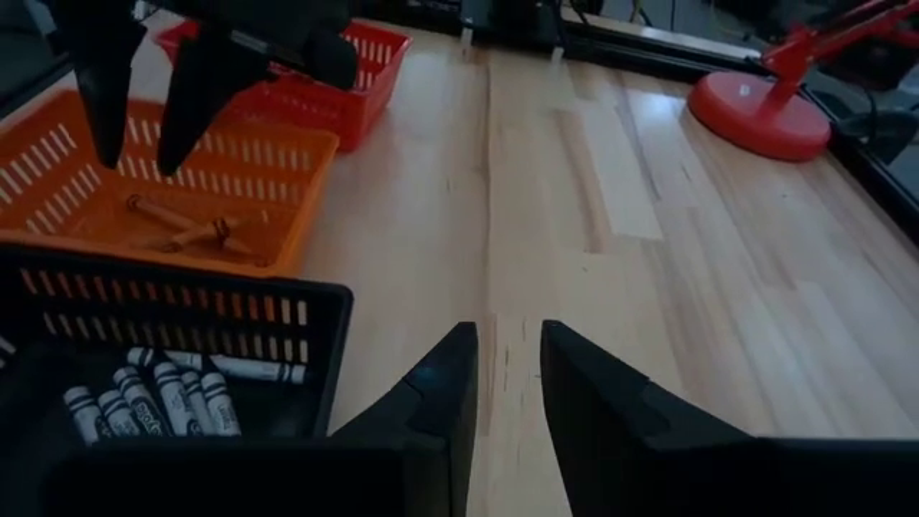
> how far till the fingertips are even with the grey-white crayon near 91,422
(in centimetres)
5.4 centimetres
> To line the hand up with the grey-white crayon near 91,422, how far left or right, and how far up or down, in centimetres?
16.0 centimetres to the left, then 7.0 centimetres down
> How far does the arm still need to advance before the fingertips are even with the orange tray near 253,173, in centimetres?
18.8 centimetres
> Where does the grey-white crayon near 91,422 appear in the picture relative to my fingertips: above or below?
below
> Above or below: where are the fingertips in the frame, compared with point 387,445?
above
